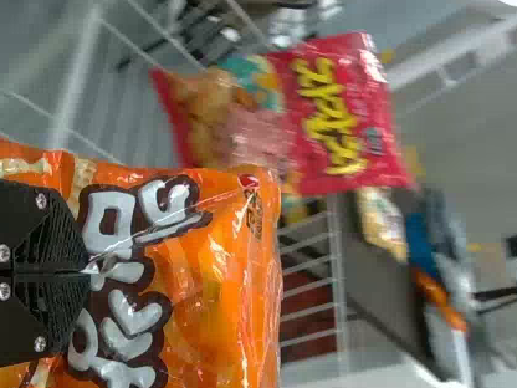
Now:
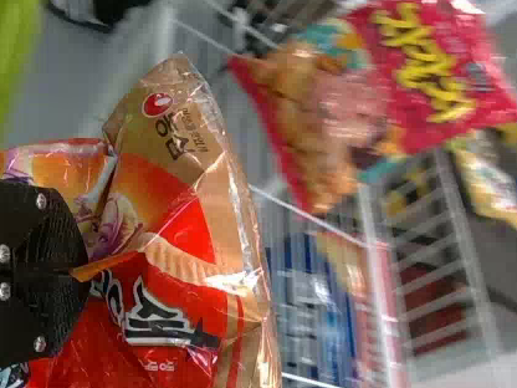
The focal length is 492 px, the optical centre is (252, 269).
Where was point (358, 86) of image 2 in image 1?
[268, 126]
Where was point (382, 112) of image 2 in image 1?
[286, 155]
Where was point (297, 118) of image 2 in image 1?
[208, 143]
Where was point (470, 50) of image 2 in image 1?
[371, 115]
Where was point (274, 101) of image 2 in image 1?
[189, 122]
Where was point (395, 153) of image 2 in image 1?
[291, 194]
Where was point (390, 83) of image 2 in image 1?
[298, 130]
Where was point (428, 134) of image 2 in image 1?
[322, 184]
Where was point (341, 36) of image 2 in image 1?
[261, 75]
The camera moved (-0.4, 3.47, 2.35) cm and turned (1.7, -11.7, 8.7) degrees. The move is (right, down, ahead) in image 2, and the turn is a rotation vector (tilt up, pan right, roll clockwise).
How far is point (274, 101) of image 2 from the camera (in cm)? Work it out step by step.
Match in image 1: (189, 122)
Lens distortion: small
Corrected for the turn = (189, 122) rotated by (-1.7, 11.7, -8.7) degrees = (270, 143)
Disparity in y = 143 - 101 = 42 px
Pixels from centre = 143 - 269 = -126 px
Depth = (focal length * move down - pixels from centre * move ahead) / disparity = (492 * 3.47 - (-126) * 2.35) / 42 = (1707.24 - (-296.1)) / 42 = 2003.34 / 42 = 47.7 cm
